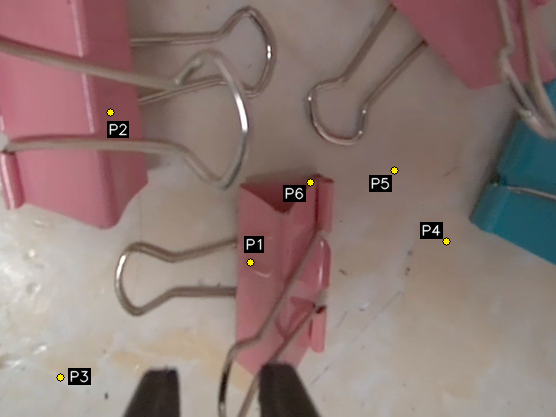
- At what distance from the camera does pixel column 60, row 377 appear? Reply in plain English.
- About 5.7 inches from the camera.
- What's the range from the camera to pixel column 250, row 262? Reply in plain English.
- Pixel column 250, row 262 sits about 5.4 inches away.
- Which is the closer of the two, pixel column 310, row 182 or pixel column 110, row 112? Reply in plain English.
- Pixel column 110, row 112 is nearer the lens.
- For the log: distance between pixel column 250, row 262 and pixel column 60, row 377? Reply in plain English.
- About 2.4 inches apart.
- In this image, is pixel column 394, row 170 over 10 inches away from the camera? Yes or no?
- No
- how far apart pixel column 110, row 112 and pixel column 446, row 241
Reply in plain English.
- It comes to 4.7 inches.
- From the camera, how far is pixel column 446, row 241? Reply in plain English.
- The camera is 7.0 inches from pixel column 446, row 241.
